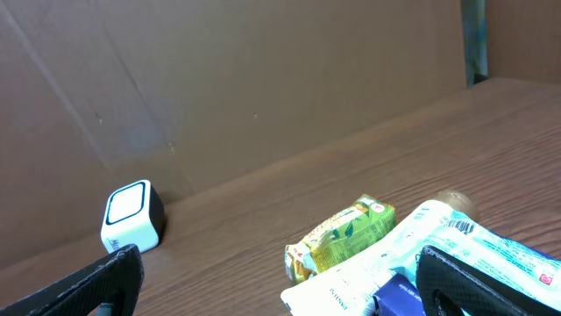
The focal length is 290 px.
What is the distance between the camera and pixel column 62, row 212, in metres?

0.647

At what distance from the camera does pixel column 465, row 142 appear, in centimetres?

45.1

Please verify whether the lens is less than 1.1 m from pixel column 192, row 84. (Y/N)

Y

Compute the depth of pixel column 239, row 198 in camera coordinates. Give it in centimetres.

55.4

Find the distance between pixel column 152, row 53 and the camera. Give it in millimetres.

545

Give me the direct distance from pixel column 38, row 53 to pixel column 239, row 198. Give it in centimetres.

46.2

